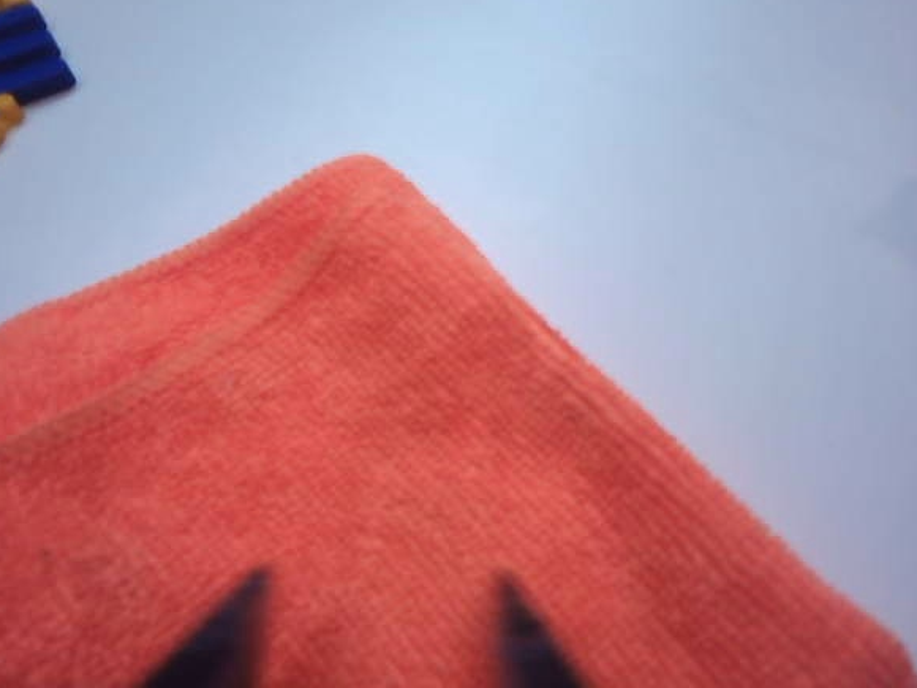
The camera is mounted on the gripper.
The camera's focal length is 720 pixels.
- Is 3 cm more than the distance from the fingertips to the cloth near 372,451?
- No.
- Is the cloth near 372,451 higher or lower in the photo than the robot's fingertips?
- Higher.
